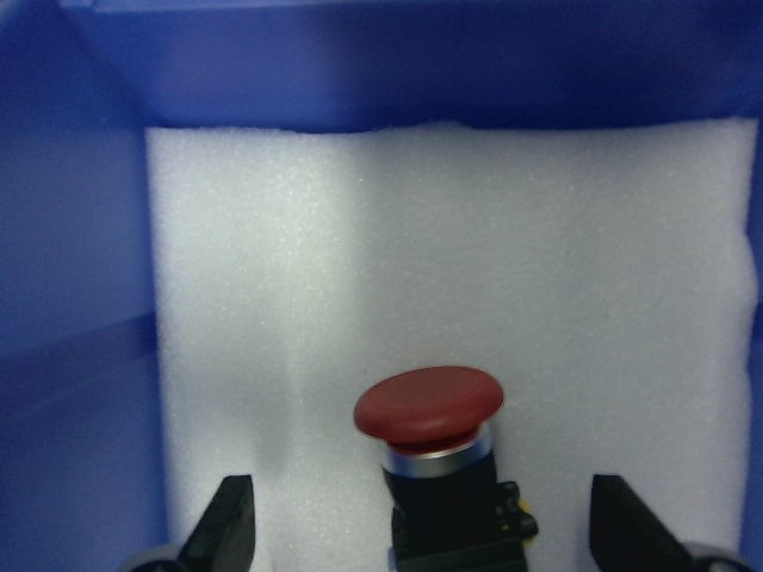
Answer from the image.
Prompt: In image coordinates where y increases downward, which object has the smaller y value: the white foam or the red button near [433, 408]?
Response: The white foam

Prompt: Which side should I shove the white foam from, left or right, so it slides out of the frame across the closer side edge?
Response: Left

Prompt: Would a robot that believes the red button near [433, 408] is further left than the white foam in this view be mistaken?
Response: No

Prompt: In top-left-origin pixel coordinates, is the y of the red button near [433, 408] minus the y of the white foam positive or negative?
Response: Positive

